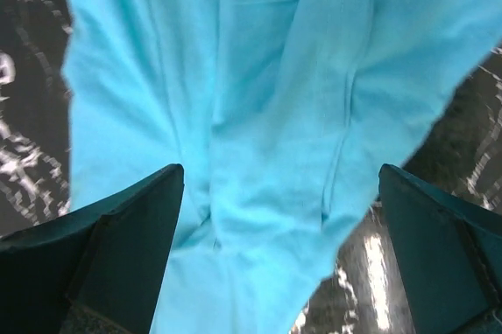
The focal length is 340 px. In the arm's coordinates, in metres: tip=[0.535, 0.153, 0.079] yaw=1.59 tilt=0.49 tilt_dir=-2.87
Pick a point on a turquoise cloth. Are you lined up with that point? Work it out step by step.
Turquoise cloth: at (281, 56)
Going straight down, the gripper lands at: (292, 128)
Offset right in the image ≈ -0.006 m
Offset up in the image ≈ 0.040 m
Image right, in the arm's axes = (cos(yaw), sin(yaw)) = (cos(1.59), sin(1.59)) = (-0.019, 1.000)
Image up, in the arm's axes = (-sin(yaw), cos(yaw)) = (-1.000, -0.019)
Move = offset right × image right + offset up × image up = -0.006 × (-0.019, 1.000) + 0.040 × (-1.000, -0.019) = (-0.040, -0.007) m
New position = tip + move = (0.535, 0.153) + (-0.040, -0.007) = (0.495, 0.146) m
Length of the move = √((-0.040)² + (-0.007)²) = 0.041 m
Lined up (within 0.02 m)? 0.041 ≥ 0.02, so no
